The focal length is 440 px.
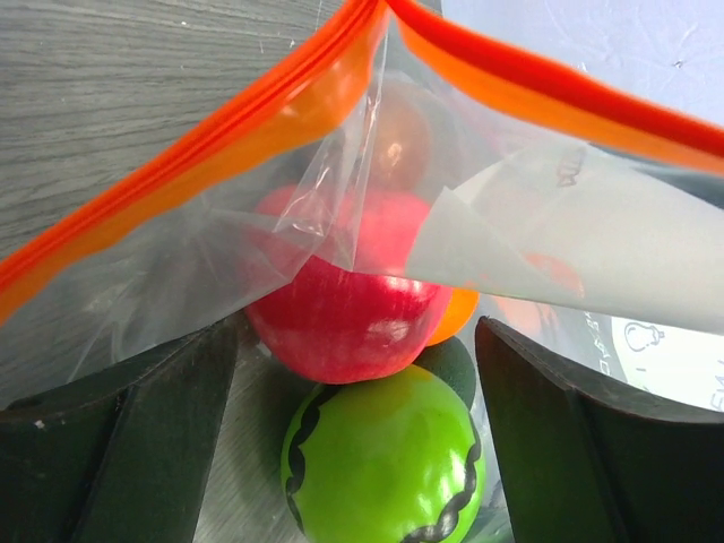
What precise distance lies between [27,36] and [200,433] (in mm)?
112

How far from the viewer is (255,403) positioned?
0.183 meters

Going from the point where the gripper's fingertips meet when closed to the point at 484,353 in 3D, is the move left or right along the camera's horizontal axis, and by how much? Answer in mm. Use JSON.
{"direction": "right", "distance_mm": 41}

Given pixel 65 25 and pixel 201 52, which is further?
pixel 201 52

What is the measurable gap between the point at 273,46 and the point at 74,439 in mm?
187

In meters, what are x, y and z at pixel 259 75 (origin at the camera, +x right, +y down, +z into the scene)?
(-0.045, -0.086, 0.192)

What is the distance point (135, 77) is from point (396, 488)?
157 millimetres

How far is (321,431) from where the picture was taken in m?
0.159

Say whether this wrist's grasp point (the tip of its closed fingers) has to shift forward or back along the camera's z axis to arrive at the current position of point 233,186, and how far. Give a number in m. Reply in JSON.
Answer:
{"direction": "forward", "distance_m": 0.020}

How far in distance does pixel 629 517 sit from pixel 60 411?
9.1 cm

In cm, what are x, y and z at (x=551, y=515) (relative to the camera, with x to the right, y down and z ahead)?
(3.9, 5.1, 9.2)

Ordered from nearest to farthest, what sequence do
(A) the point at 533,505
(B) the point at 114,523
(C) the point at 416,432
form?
(B) the point at 114,523, (A) the point at 533,505, (C) the point at 416,432

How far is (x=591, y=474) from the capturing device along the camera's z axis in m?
0.076

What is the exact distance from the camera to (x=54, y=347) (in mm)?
115

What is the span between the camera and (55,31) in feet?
0.388

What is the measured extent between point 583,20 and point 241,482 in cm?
51.8

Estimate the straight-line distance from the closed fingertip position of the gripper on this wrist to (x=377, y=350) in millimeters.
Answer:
12

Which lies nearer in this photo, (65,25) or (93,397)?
(93,397)

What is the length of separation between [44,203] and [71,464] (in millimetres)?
79

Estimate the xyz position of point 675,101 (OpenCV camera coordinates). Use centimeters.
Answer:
(31.7, -17.4, 44.3)

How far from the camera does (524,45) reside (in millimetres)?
480

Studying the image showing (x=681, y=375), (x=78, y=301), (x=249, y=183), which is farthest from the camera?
(x=681, y=375)

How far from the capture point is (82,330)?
12.2 cm

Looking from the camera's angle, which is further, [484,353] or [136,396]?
[484,353]

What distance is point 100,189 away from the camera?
12.8 centimetres

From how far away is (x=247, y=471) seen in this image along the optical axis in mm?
177

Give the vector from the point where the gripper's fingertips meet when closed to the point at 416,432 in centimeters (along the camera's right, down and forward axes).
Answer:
(2.1, 3.8, 0.4)
